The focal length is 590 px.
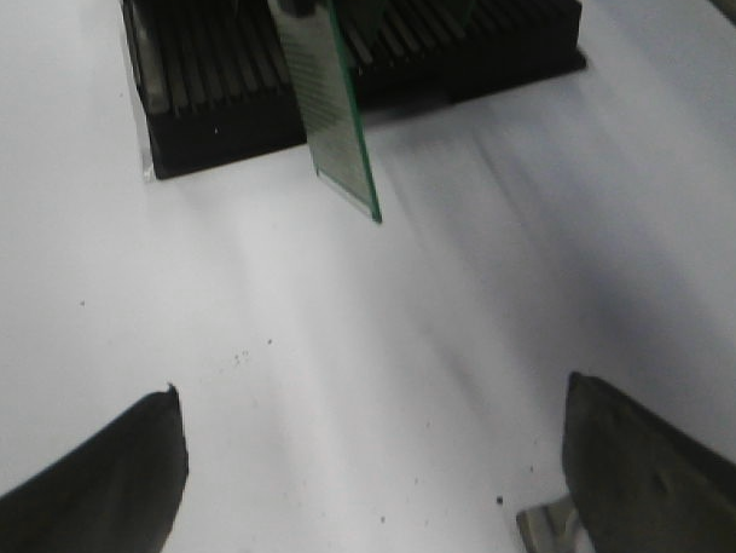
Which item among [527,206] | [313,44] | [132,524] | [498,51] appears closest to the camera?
[132,524]

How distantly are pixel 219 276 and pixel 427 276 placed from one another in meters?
0.105

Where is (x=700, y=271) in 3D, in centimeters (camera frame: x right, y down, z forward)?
(16.5, -0.2, 30.0)

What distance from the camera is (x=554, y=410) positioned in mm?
264

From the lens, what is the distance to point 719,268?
30.1 centimetres

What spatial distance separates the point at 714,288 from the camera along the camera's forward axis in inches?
11.60

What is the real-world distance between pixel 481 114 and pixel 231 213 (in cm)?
16.0

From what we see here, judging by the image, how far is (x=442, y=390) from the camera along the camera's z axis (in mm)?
269

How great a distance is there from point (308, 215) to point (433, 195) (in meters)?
0.069

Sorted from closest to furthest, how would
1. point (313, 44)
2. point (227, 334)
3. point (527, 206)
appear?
point (313, 44) → point (227, 334) → point (527, 206)

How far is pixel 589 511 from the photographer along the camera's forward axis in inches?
4.24

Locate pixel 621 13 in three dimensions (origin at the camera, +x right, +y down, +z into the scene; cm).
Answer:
(17.1, -17.6, 40.2)

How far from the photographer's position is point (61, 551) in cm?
7.4

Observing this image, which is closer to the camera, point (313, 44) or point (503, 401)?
point (313, 44)

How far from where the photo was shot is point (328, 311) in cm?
29.0

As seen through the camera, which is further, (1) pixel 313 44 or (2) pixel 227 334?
(2) pixel 227 334

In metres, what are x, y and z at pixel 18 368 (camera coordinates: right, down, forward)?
(-0.161, 0.042, 0.276)

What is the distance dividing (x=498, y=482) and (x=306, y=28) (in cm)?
18.9

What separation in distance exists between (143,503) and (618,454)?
7.6 cm

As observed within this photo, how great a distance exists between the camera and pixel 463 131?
0.351 m

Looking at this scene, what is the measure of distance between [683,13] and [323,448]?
369 millimetres

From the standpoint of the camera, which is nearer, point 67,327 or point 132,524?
point 132,524

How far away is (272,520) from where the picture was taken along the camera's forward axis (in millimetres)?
242
